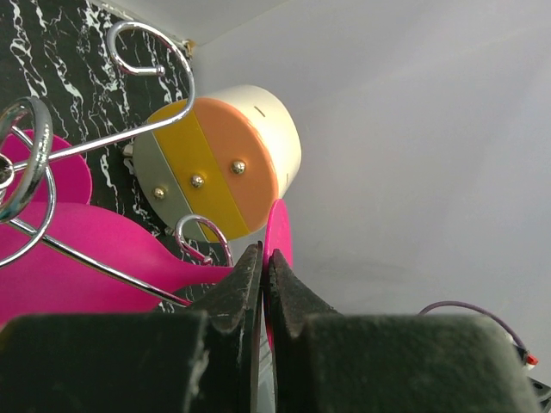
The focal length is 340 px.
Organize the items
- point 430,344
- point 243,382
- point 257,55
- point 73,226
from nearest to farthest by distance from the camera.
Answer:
point 430,344, point 243,382, point 73,226, point 257,55

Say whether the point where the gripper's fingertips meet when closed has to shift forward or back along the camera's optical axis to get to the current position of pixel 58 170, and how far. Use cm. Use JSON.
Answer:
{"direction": "forward", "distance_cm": 15.9}

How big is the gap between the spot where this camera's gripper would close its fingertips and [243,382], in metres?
0.091

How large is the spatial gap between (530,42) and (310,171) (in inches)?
16.80

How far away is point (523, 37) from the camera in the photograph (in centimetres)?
53.9

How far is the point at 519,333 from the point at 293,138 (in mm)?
516

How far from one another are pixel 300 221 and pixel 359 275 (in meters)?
0.170

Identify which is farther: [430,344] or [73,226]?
[73,226]

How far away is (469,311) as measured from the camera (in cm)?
60.2

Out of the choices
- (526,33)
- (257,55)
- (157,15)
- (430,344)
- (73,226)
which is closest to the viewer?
(430,344)

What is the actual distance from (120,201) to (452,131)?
0.580 metres

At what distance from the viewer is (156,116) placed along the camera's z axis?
0.491 m

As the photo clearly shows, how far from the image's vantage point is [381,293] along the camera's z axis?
2.228 feet

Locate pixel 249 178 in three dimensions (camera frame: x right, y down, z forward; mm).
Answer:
(-29, -44, 489)

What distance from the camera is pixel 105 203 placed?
515 millimetres

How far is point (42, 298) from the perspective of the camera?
6.05 inches

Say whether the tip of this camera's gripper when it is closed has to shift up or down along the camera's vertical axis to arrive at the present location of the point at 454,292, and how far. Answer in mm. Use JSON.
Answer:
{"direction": "down", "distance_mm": 136}

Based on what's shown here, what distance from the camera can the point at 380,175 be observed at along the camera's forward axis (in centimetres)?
65.9

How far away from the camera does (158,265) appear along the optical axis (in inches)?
6.65

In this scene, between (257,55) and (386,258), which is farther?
(257,55)

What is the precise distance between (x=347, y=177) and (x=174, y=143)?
0.359 m

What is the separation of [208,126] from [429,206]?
42.4 centimetres

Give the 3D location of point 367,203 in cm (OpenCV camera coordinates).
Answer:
(19.6, -1.1, 67.6)

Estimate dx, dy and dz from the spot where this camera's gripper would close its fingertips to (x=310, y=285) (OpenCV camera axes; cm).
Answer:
(9.3, 15.1, 60.2)

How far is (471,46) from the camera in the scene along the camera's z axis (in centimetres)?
57.3

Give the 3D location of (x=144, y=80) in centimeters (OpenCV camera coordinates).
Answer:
(-24.3, -24.9, 64.9)

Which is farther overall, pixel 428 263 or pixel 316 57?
pixel 316 57
